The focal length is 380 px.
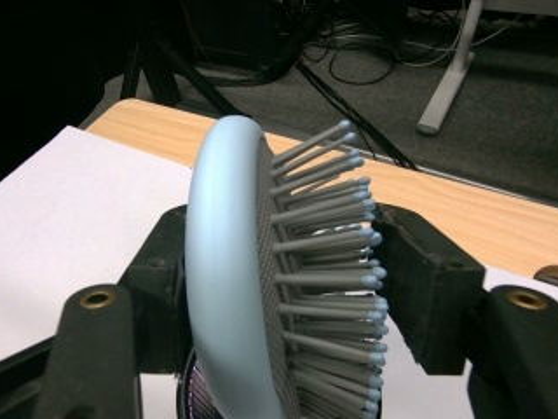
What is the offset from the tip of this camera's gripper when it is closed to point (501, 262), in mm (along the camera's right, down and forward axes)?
(180, 37, 209)

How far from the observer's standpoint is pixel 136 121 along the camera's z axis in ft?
1.61

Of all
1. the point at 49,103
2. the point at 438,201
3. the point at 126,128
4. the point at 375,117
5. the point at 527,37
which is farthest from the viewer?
the point at 527,37

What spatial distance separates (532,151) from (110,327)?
146.0cm

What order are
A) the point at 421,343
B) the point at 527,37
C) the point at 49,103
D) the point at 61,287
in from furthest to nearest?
the point at 527,37 → the point at 49,103 → the point at 61,287 → the point at 421,343

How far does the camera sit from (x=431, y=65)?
157.6 cm

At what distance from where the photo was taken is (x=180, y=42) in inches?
57.33

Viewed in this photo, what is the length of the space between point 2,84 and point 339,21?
1481mm

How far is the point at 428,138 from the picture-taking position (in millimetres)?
1315

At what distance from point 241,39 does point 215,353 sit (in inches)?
63.08

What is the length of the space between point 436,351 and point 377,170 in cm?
33.5

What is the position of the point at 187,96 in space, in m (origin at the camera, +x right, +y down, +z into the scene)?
(-0.394, -0.483, 1.601)

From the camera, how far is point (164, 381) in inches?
10.41

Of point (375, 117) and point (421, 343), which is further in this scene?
point (375, 117)

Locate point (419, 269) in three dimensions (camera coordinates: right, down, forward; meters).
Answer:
(0.029, 0.012, 0.079)

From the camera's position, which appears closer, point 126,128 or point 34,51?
point 126,128

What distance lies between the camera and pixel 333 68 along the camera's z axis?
1.62 m

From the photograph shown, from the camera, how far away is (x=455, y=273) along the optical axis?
2.90 inches

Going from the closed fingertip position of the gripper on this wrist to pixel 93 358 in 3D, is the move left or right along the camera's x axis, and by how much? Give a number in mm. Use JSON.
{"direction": "left", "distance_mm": 28}

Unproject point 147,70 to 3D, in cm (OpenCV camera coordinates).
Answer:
(-50.2, -52.9, 140.9)

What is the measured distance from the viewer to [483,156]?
1.25 meters

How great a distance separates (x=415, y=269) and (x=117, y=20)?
4.862 feet

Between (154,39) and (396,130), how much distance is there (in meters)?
0.92

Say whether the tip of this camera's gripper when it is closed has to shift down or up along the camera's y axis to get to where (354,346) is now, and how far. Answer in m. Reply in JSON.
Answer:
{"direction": "down", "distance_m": 0.023}

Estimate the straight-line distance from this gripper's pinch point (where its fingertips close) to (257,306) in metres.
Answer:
0.04

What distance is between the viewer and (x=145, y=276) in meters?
0.07

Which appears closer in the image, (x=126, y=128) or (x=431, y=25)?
(x=126, y=128)
